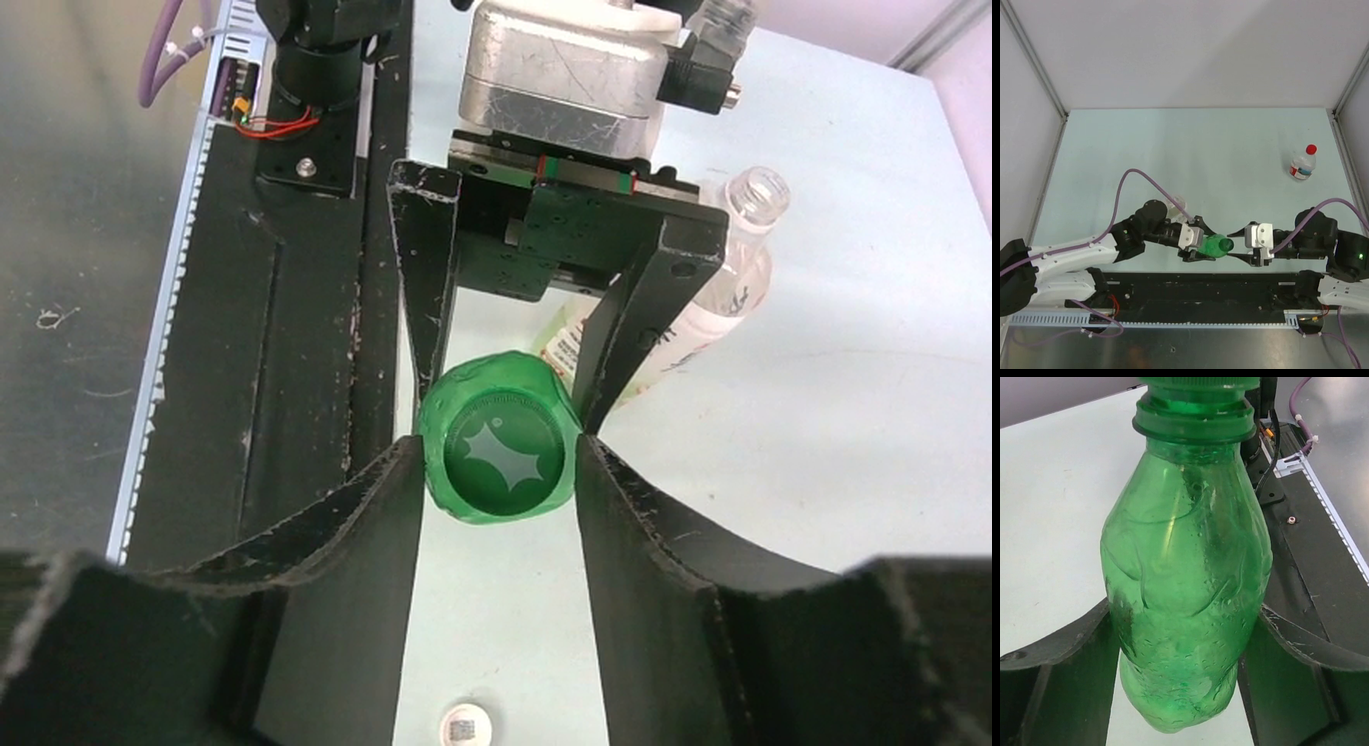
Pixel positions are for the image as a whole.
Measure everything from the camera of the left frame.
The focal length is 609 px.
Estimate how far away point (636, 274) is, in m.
0.198
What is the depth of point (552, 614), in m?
0.406
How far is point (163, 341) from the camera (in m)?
0.393
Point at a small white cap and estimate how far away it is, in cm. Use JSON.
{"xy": [467, 725], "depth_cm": 36.5}
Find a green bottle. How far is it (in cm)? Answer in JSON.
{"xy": [496, 443], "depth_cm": 17.4}
